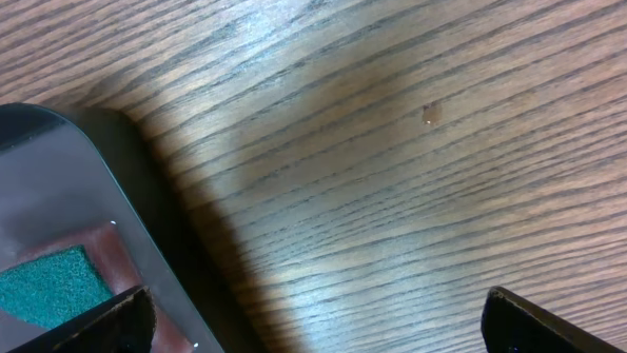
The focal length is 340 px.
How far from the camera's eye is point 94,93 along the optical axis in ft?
0.52

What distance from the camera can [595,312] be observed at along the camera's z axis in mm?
190

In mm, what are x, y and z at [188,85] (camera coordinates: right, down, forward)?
(-56, -41, 155)

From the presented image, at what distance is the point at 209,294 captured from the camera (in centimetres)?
16.5

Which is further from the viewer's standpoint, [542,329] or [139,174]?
[139,174]

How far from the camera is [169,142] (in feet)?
0.54

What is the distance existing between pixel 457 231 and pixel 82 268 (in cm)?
18.1

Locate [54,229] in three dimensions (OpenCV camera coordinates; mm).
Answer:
(-135, 27, 178)

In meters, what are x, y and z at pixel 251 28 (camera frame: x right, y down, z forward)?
(-0.026, -0.063, 0.146)

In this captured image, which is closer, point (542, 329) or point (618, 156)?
point (542, 329)

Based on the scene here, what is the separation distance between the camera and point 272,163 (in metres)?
0.17

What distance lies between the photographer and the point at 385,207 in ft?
0.56

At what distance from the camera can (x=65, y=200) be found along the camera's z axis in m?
0.17

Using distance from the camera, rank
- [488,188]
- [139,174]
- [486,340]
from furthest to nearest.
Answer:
1. [488,188]
2. [139,174]
3. [486,340]

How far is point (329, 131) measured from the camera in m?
0.16

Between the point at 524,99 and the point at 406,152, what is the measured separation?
0.06m

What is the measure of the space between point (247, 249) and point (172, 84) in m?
0.09

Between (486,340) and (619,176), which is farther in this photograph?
(619,176)

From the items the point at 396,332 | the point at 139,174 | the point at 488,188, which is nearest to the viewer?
the point at 139,174

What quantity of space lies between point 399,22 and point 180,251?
13.9 centimetres

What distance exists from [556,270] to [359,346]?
0.386 ft

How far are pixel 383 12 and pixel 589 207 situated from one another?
0.463ft

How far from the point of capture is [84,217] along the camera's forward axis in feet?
0.57
